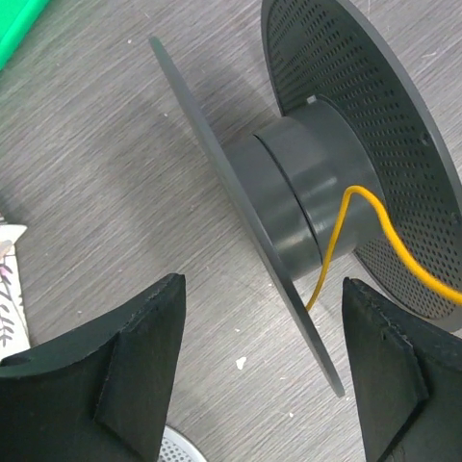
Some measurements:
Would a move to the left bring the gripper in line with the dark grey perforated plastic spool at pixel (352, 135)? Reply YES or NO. NO.
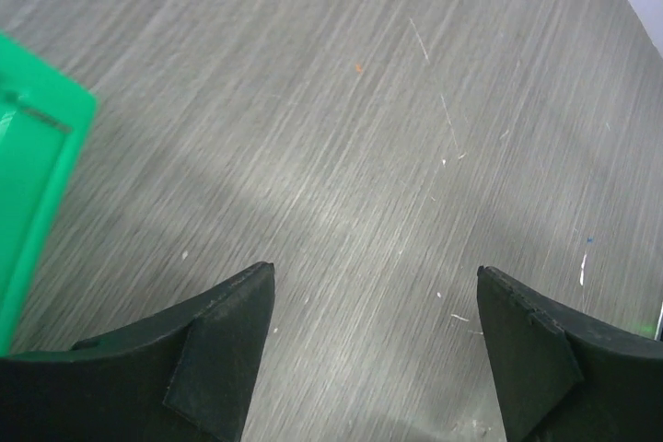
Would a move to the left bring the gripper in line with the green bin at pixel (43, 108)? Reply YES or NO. YES.
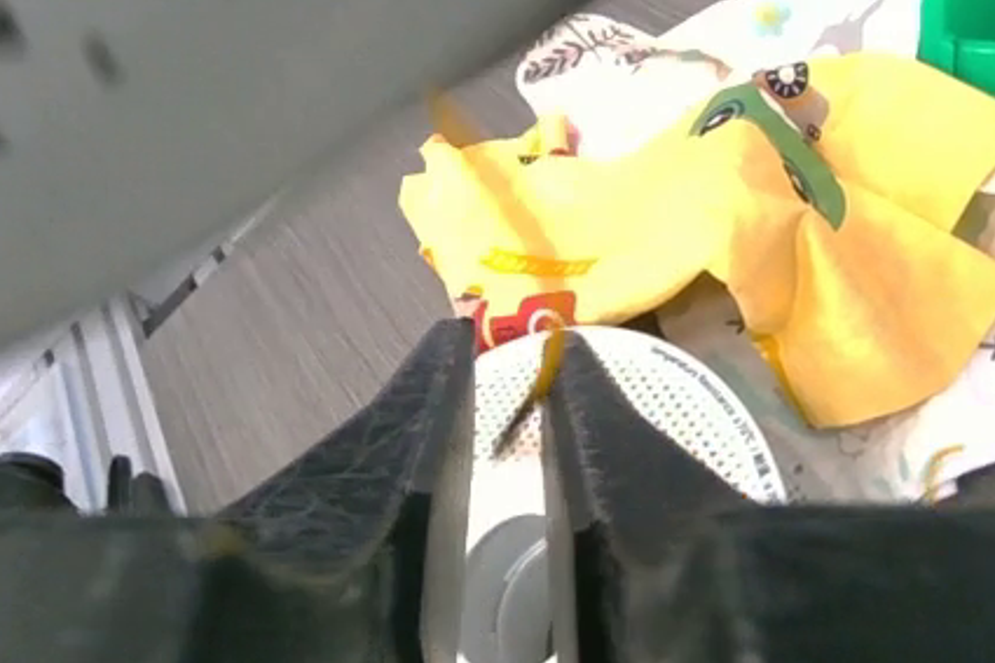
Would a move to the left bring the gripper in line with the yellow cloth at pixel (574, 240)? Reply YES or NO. NO.
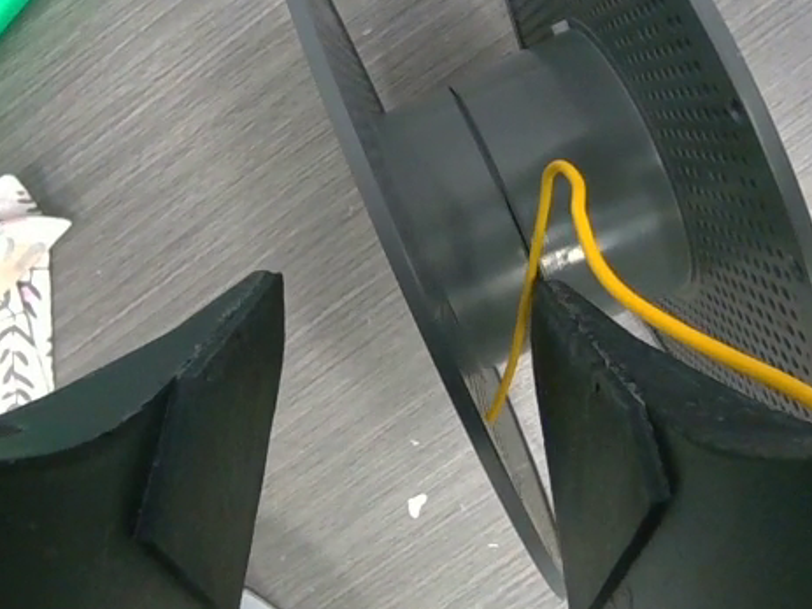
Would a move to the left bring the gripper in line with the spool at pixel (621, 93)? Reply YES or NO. NO.
